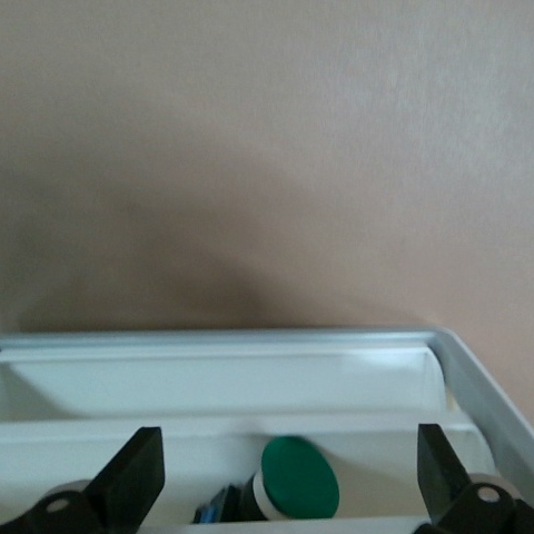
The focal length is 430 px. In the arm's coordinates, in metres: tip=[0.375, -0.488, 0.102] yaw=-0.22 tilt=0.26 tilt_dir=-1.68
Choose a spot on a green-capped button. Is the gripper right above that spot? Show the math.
Green-capped button: pixel (300, 480)
Going straight down, the gripper lands at: (298, 314)
Gap right in the image ~ 0.002 m
Gap up in the image ~ -0.023 m
Image right, in the arm's axes = (cos(yaw), sin(yaw)) = (cos(-0.22), sin(-0.22)) = (0.976, -0.218)
Image up, in the arm's axes = (-sin(yaw), cos(yaw)) = (0.218, 0.976)
Move = gap right * image right + gap up * image up = 0.002 * (0.976, -0.218) + (-0.023) * (0.218, 0.976) = (-0.003, -0.023) m
Target = tip + move = (0.375, -0.488) + (-0.003, -0.023) = (0.372, -0.511) m
Distance to move = sqrt((-0.003)**2 + (-0.023)**2) = 0.023 m
Lined up (within 0.02 m)? 0.023 >= 0.02, so no
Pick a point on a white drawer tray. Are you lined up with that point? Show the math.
White drawer tray: pixel (183, 445)
Going straight down, the gripper lands at: (298, 314)
Gap right in the image ~ -0.048 m
Gap up in the image ~ -0.017 m
Image right, in the arm's axes = (cos(yaw), sin(yaw)) = (cos(-0.22), sin(-0.22)) = (0.976, -0.218)
Image up, in the arm's axes = (-sin(yaw), cos(yaw)) = (0.218, 0.976)
Move = gap right * image right + gap up * image up = -0.048 * (0.976, -0.218) + (-0.017) * (0.218, 0.976) = (-0.051, -0.006) m
Target = tip + move = (0.375, -0.488) + (-0.051, -0.006) = (0.324, -0.494) m
Distance to move = sqrt((-0.051)**2 + (-0.006)**2) = 0.051 m
Lined up (within 0.02 m)? 0.051 >= 0.02, so no
